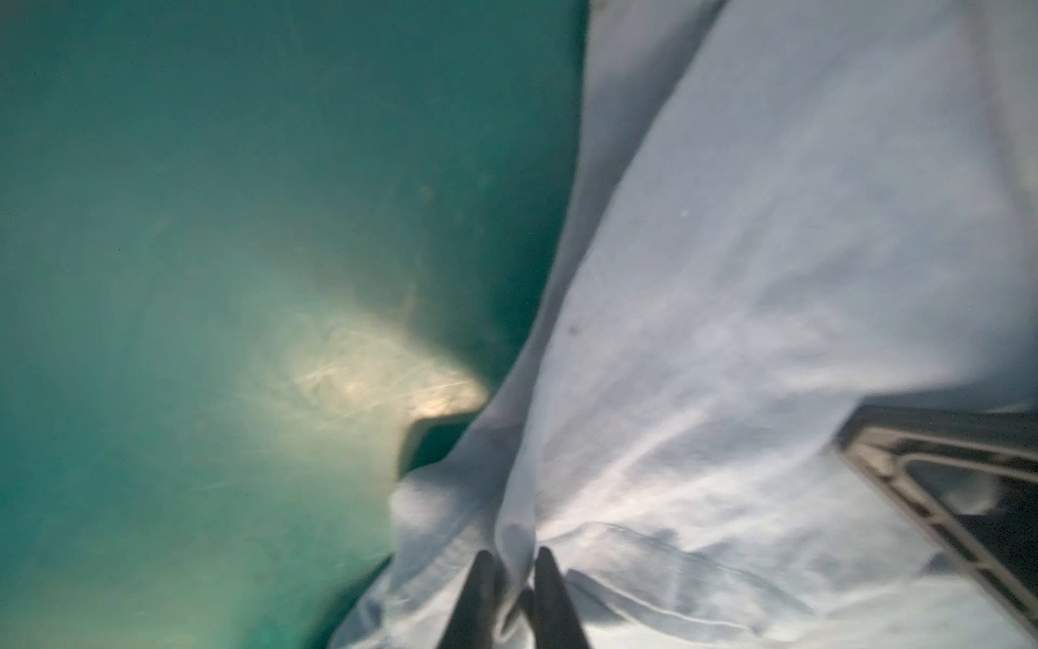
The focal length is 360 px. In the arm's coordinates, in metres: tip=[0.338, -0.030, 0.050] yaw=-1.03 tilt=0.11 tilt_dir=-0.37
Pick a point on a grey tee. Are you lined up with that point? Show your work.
Grey tee: at (730, 280)
Where the gripper would land: (507, 519)
Gap right in the image: about 0.059 m
Gap up in the image: about 0.060 m
Image right, in the arm's axes = (cos(yaw), sin(yaw)) = (cos(-1.03), sin(-1.03)) = (0.515, -0.857)
Image up, in the arm's axes = (-sin(yaw), cos(yaw)) = (0.857, 0.515)
Move = gap right * image right + gap up * image up = 0.059 * (0.515, -0.857) + 0.060 * (0.857, 0.515) = (0.082, -0.020) m
Target = tip + move = (0.338, -0.030) + (0.082, -0.020) = (0.420, -0.050) m
Distance to move = sqrt(0.082^2 + (-0.020)^2) = 0.084 m
Lined up (within 0.02 m)? 0.084 >= 0.02, so no
